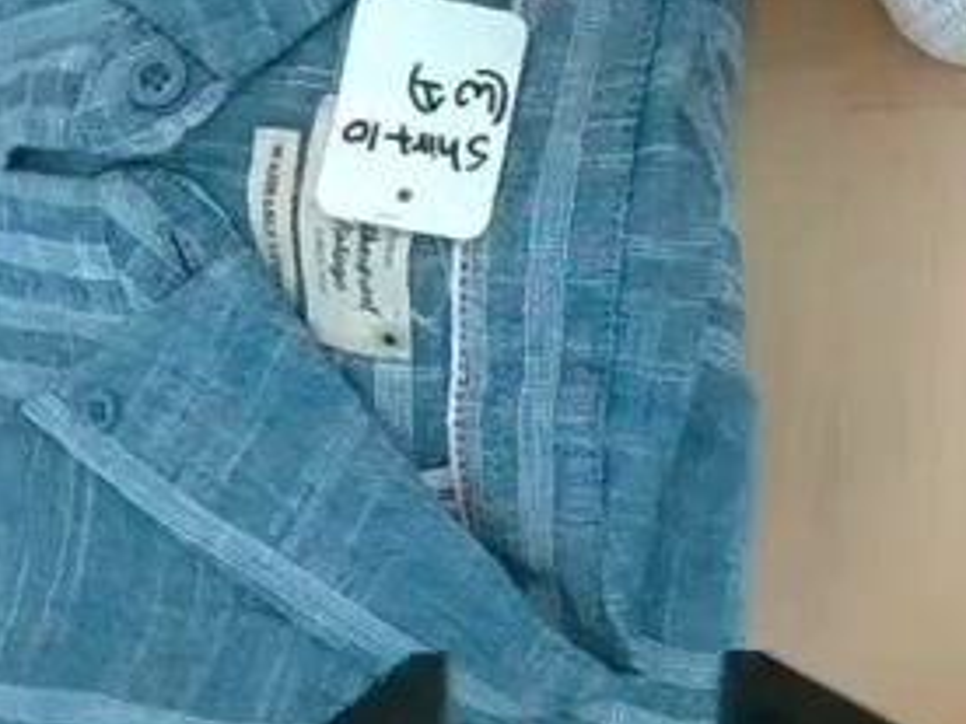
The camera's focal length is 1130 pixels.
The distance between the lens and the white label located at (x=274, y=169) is 0.23 m.
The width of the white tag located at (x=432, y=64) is 0.04 m.
